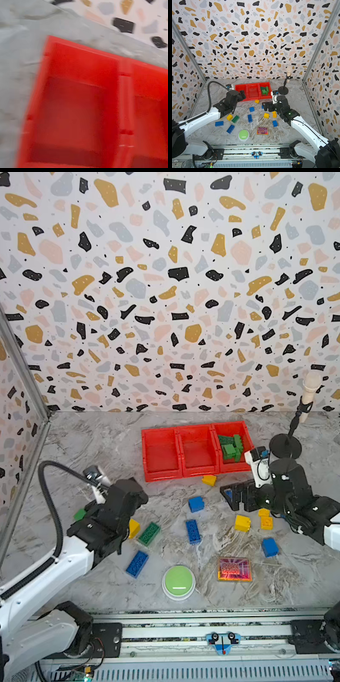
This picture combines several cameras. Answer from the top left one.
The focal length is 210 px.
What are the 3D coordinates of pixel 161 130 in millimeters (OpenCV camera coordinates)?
(144, 81, 365)

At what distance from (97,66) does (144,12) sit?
20.6 centimetres

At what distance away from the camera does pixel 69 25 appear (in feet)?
1.488

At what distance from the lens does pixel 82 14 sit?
50.6 cm

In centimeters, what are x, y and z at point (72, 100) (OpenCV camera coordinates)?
(-1.5, 2.6, 36.0)

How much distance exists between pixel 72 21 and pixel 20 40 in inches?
4.59

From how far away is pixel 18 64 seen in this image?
377 mm

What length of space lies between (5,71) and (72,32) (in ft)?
0.500

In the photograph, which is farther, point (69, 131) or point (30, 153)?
point (69, 131)

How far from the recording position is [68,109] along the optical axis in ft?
1.145

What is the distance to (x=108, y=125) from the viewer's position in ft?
1.039

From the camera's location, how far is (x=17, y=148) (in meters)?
0.304

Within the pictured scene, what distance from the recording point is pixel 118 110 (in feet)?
0.914

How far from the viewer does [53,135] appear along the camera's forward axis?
0.321m

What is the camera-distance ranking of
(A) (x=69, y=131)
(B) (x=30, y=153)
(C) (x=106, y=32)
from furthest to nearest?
(C) (x=106, y=32), (A) (x=69, y=131), (B) (x=30, y=153)

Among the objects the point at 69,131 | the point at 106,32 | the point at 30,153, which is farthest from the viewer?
the point at 106,32

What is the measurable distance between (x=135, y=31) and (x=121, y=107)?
281mm

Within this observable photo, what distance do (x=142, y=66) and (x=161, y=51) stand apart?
7.42 inches

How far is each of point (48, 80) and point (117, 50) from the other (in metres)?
0.166

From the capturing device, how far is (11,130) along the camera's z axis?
315 millimetres

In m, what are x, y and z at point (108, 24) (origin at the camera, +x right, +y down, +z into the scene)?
(0.063, -0.135, 0.509)

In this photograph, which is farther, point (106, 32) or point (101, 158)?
point (106, 32)
